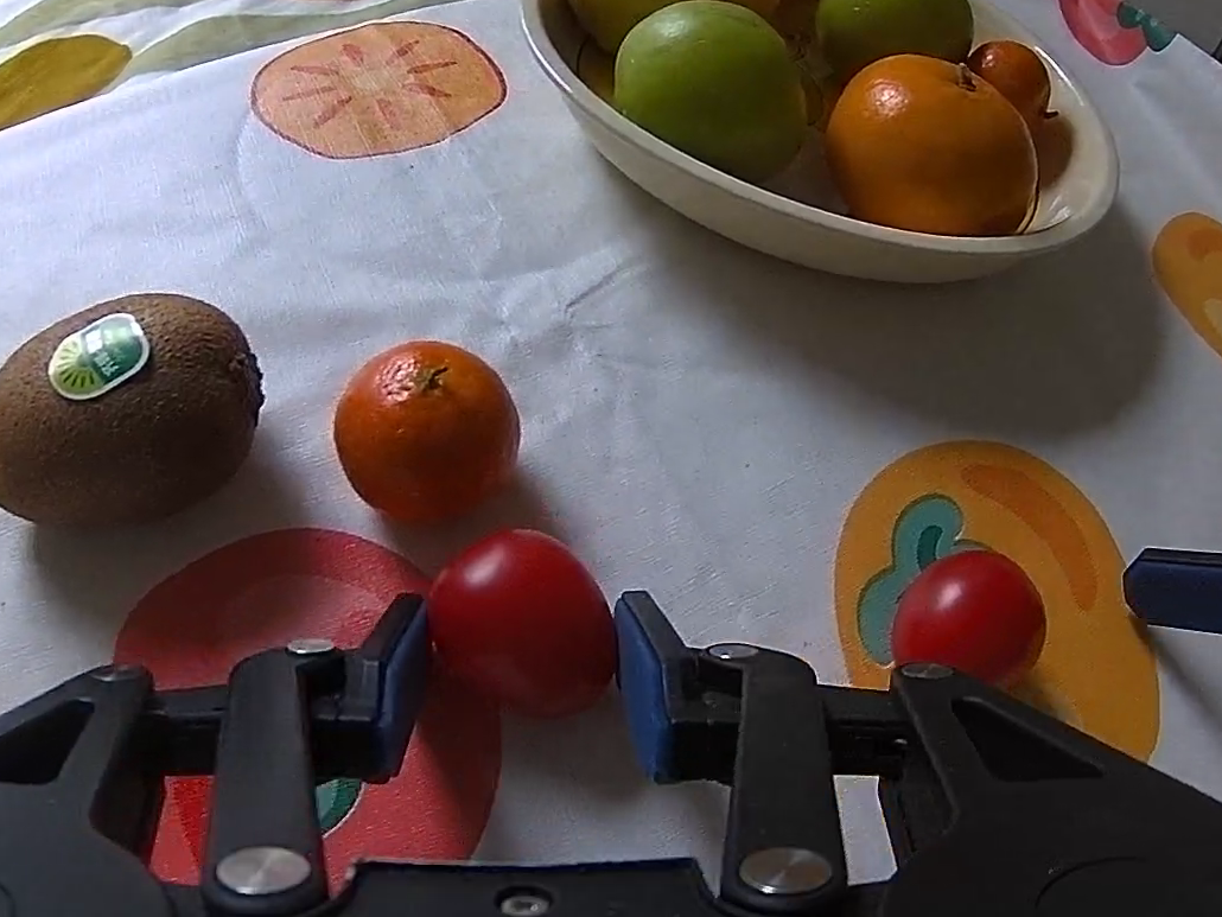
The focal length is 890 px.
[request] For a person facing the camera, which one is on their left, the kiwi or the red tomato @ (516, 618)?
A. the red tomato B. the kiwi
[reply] A. the red tomato
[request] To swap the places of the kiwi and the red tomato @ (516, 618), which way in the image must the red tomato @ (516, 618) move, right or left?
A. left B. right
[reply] A. left
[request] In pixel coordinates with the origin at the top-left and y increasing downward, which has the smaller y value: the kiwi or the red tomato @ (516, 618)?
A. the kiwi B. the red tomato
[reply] A. the kiwi
